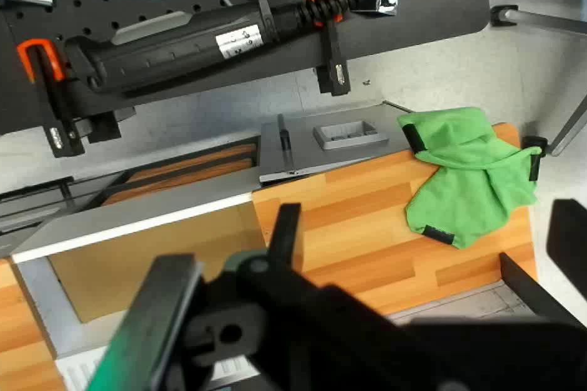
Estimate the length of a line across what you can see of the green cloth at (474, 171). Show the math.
True size ≈ 19.6 cm
Edge pixels: (470, 107), (480, 237)
Size in pixels = sqrt((480 - 470)^2 + (237 - 107)^2) = 130 px
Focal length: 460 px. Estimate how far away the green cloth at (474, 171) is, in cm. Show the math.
Distance = focal length * true size / size in pixels = 460 * 19.6 / 130 = 69.4 cm
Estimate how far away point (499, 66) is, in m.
1.28
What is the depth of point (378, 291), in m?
0.70
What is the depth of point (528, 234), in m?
0.73
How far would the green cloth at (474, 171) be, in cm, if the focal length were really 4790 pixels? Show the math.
Distance = focal length * true size / size in pixels = 4790 * 19.6 / 130 = 722.2 cm
